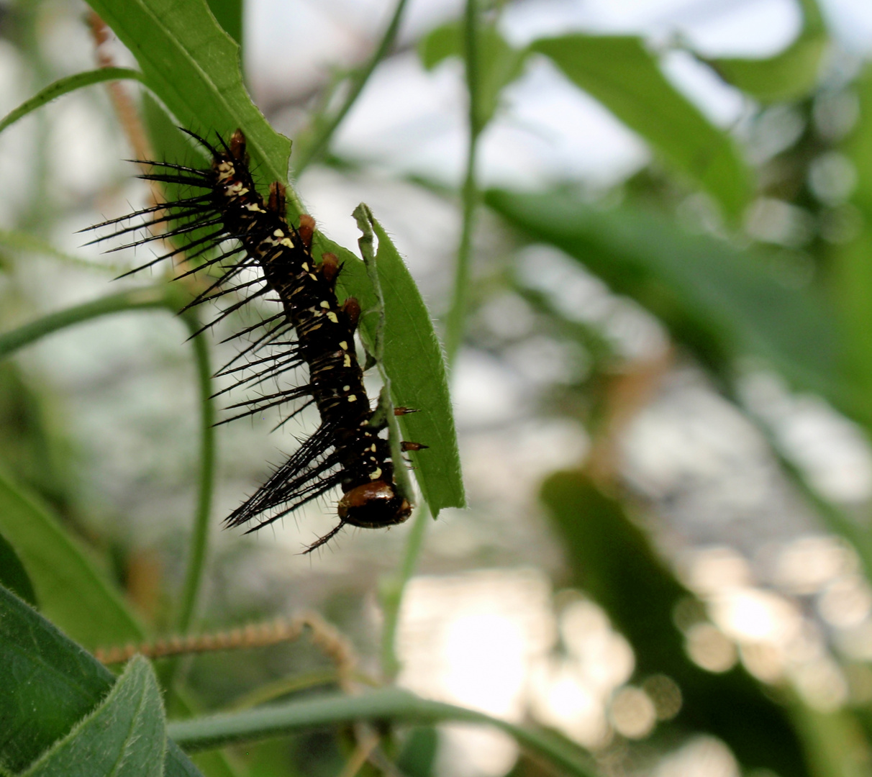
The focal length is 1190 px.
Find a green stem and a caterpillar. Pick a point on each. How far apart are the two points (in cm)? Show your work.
Green stem: pixel (205, 480), depth ≈ 6.6 cm
Caterpillar: pixel (301, 316), depth ≈ 6.3 cm
Difference across the image ≈ 1.1 cm
Depth difference = 6.6 − 6.3 = 0.3 cm
Straight-line distance = √(difference across the image² + depth difference²) = √(1.1² + 0.3²) = 1.1 cm
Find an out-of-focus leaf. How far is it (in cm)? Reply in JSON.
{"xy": [692, 288], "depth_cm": 12.8}
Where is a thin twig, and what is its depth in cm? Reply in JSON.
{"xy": [249, 641], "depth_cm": 6.1}
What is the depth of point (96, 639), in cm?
6.4
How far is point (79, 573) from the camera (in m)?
0.063
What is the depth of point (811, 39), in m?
0.090
